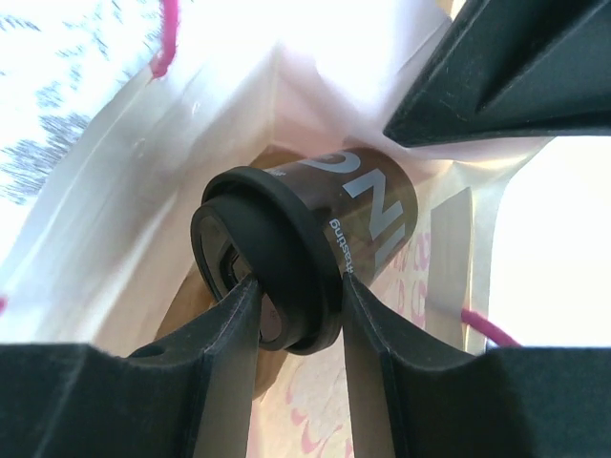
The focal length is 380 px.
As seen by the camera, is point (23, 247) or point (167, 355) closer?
point (167, 355)

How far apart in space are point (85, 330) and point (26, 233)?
96 mm

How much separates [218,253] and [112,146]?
17.8 cm

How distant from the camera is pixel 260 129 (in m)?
0.322

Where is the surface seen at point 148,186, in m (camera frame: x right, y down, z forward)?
(-0.135, -0.040, 0.321)

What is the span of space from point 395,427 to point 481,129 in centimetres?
10.6

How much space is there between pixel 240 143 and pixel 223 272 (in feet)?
0.596

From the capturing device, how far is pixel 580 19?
9.4 cm

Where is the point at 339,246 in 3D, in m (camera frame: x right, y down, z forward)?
(0.014, 0.005, 0.153)

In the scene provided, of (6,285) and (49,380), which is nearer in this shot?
(49,380)

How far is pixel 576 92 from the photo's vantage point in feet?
0.347

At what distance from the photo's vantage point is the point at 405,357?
7.0 centimetres

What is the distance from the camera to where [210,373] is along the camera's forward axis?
0.065 metres

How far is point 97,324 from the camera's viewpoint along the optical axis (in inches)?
12.69

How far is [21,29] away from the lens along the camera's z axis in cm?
23.2

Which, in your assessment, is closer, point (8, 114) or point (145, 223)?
point (8, 114)

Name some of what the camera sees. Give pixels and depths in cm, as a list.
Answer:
- round black lid (272, 252): 14.1 cm
- takeout coffee (315, 230): 14.4 cm
- cream paper bag (135, 219): 32.4 cm

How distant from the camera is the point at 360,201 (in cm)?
16.8
